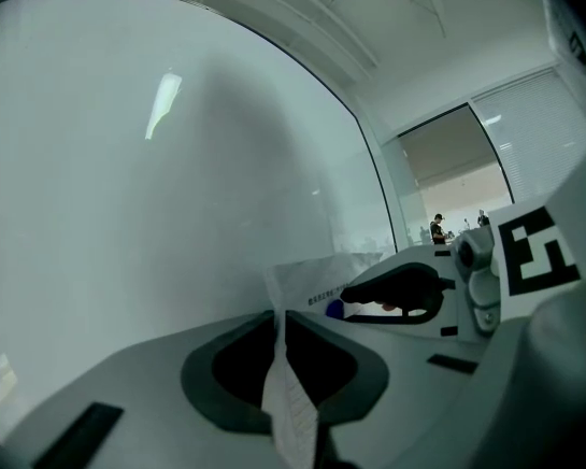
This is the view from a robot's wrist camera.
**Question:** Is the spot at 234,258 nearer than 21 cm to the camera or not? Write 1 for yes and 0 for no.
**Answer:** 1

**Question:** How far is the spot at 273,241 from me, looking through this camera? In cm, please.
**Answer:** 12.4 cm

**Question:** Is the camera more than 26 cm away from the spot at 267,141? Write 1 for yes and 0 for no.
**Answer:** 0

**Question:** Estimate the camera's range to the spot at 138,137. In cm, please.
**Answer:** 6.2 cm

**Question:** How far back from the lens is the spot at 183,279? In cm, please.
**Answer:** 7.4 cm

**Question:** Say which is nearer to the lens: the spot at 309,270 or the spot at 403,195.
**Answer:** the spot at 309,270

